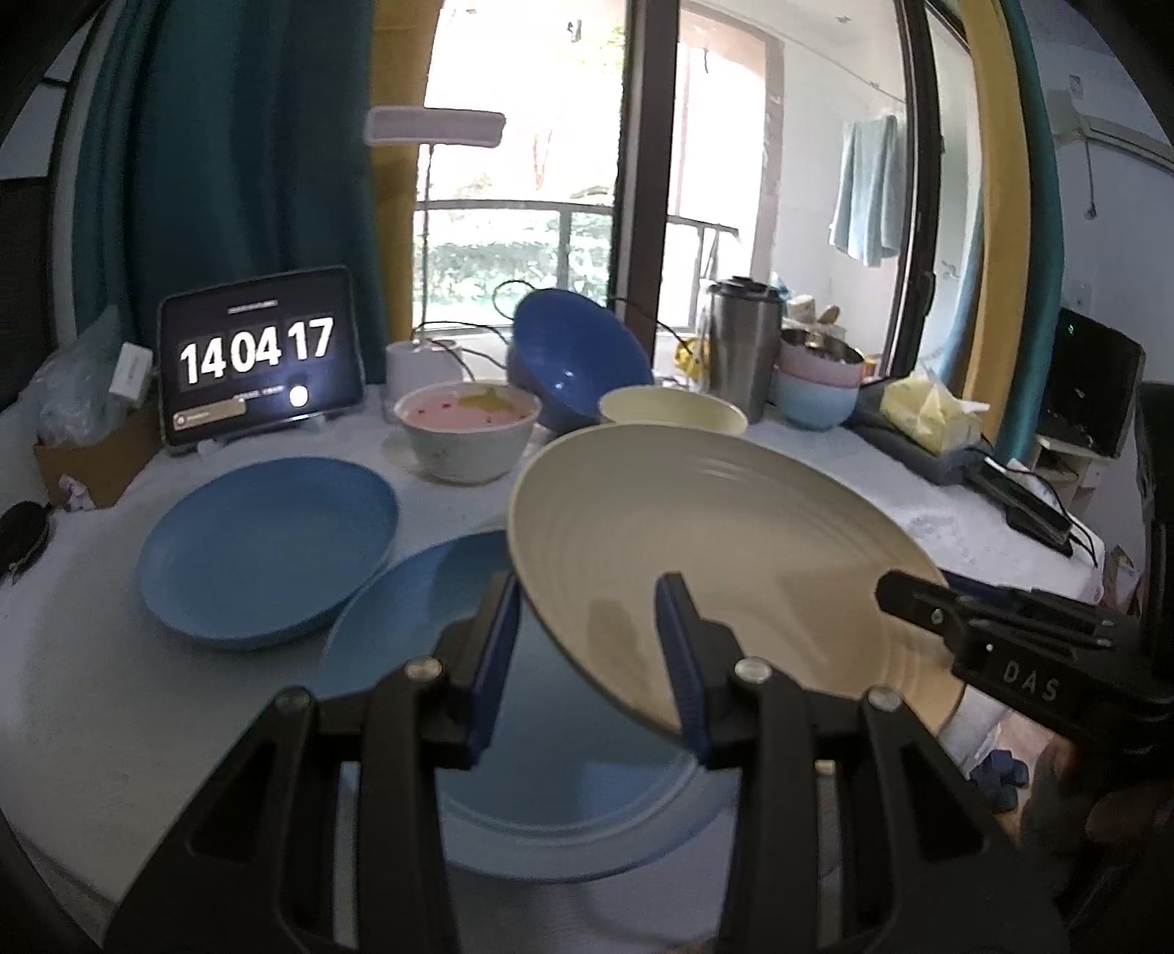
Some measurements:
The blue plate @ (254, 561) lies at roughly 9 in from the camera.
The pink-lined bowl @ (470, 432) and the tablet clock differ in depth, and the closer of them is the pink-lined bowl.
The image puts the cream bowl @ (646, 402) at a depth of 16 in.
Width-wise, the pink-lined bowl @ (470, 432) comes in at 4 in.
